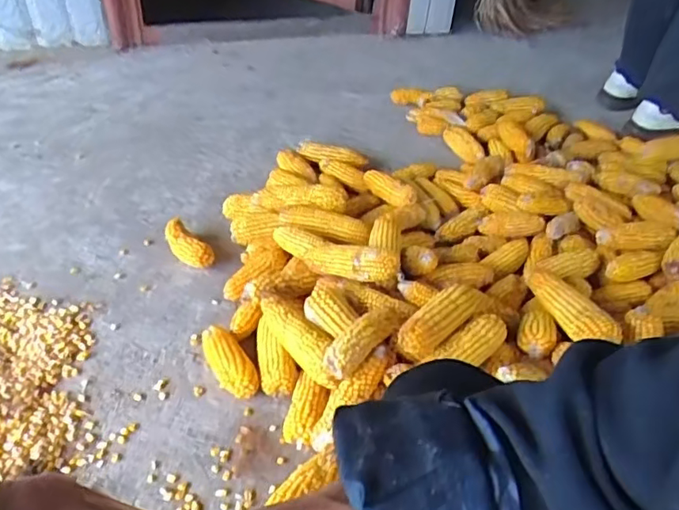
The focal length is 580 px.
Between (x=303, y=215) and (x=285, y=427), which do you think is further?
(x=303, y=215)

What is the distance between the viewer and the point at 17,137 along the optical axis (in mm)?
1250

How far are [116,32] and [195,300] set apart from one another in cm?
99.6

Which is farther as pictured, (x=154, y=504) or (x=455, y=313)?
(x=455, y=313)

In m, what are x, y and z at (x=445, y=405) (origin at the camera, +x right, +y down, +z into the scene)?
(0.056, 0.080, 0.307)

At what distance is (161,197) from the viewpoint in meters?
1.158

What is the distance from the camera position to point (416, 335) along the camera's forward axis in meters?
0.749

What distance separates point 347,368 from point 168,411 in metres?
0.267

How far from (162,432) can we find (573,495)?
2.065 feet

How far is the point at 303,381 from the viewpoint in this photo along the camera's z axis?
0.805 metres

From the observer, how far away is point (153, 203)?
1148mm

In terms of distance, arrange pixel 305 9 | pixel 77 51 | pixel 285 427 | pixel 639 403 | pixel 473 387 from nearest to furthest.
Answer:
pixel 639 403, pixel 473 387, pixel 285 427, pixel 77 51, pixel 305 9

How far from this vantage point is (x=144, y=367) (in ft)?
2.802

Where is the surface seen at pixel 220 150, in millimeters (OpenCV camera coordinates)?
(-268, -234, 1299)

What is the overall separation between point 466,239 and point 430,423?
2.817ft

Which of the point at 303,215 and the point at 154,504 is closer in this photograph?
the point at 154,504

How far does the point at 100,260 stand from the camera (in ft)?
3.320

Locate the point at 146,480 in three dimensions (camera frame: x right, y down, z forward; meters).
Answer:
(-0.241, 0.282, 0.724)

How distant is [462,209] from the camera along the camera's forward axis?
1172 mm

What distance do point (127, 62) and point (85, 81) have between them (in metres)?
0.128

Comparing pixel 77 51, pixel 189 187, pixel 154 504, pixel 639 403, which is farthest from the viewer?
pixel 77 51

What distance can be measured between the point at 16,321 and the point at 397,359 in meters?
0.581

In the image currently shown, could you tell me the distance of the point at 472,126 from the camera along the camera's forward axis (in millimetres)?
1465
